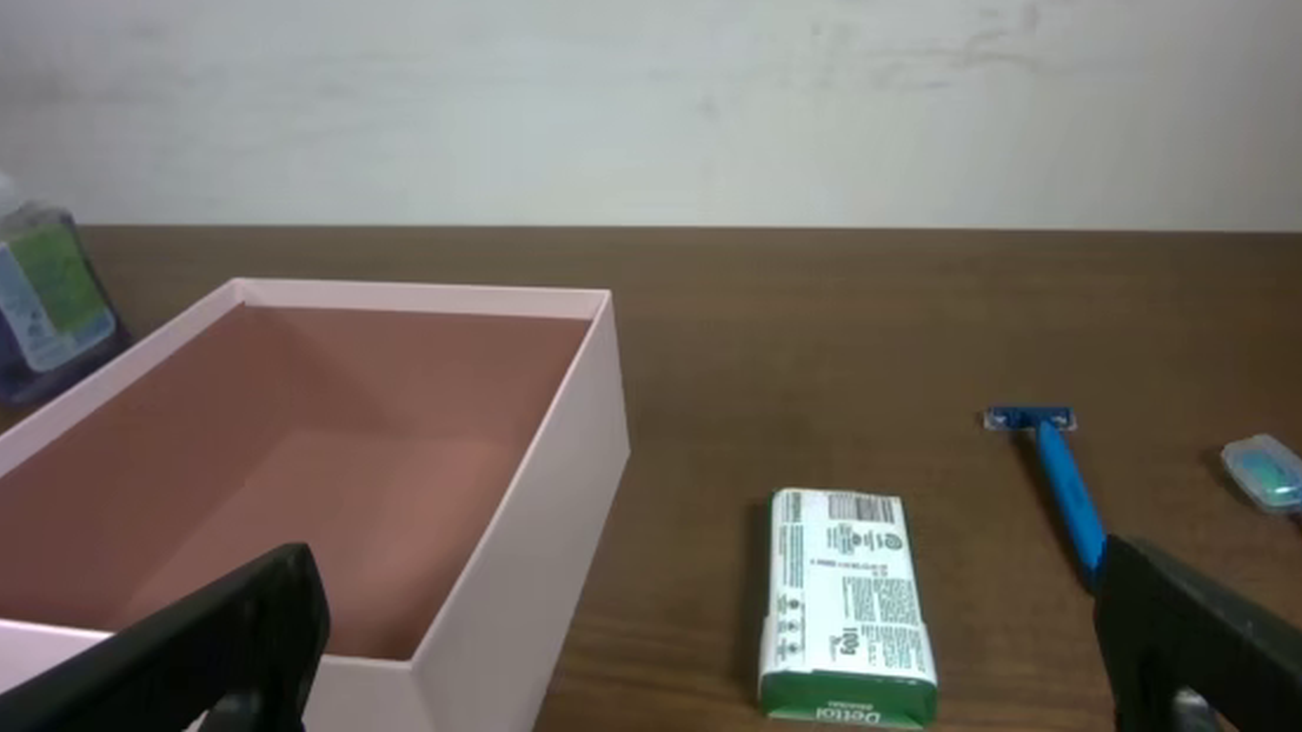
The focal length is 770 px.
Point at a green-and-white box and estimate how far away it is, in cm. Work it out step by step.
Pixel: (846, 650)
Endpoints: (768, 604), (918, 612)
Size in the image = √((918 − 768)² + (612 − 604)²) = 150 px
Actual size ≈ 5.1 cm
Depth = focal length × actual size / size in the image = 770 × 5.1 / 150 = 26.2 cm
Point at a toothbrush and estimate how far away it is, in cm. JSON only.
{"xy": [1274, 476], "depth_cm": 32.9}
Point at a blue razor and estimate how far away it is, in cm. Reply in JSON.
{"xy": [1044, 417], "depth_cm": 37.9}
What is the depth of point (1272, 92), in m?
0.531
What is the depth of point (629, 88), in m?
0.590
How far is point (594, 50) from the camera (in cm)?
57.9
